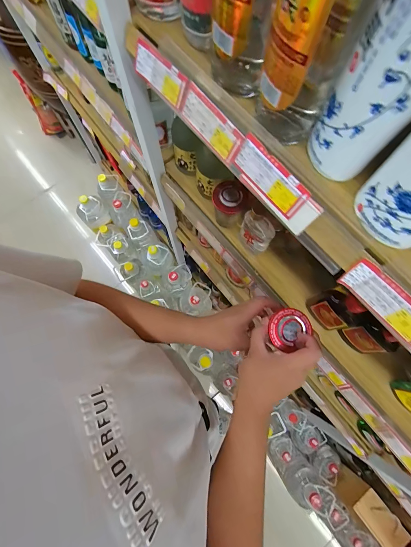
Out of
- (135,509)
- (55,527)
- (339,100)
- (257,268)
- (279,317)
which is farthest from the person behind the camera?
(257,268)

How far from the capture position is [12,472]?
5.88 inches

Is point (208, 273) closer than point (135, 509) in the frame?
No

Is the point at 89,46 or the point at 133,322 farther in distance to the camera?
the point at 89,46

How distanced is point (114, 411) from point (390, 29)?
13.16 inches

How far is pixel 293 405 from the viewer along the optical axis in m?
1.231

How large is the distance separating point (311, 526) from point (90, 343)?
175.5 centimetres

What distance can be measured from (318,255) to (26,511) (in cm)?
29.7

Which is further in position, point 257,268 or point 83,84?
point 83,84

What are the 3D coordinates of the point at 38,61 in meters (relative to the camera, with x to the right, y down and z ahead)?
(-0.685, -0.873, 1.094)

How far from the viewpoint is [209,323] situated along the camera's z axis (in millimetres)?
429

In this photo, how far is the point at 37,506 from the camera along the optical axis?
0.151 m

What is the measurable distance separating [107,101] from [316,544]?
202.2 cm

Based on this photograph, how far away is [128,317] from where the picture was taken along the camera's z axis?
44.7 cm

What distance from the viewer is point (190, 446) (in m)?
0.305

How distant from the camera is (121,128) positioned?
2.291 ft

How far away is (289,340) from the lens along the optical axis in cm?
39.8

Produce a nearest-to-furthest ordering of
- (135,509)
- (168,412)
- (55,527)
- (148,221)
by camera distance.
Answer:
(55,527) < (135,509) < (168,412) < (148,221)

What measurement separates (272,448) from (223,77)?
1331 mm

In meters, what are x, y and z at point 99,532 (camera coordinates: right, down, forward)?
(-0.066, 0.162, 0.166)

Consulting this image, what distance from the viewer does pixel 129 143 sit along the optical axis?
25.66 inches

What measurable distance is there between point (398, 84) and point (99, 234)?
146.7cm

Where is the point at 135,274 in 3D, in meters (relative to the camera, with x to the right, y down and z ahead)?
(-0.359, 0.005, 1.370)
